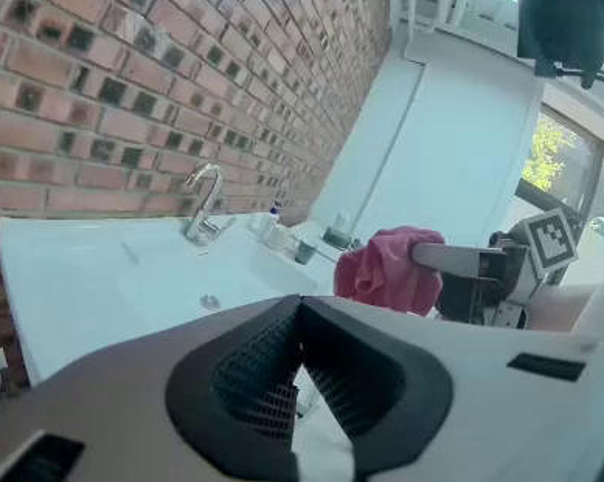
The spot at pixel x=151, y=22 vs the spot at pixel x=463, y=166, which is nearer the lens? The spot at pixel x=151, y=22.
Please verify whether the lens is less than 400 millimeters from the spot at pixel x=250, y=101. Nope.
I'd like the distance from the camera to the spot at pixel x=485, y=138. 1445 millimeters.
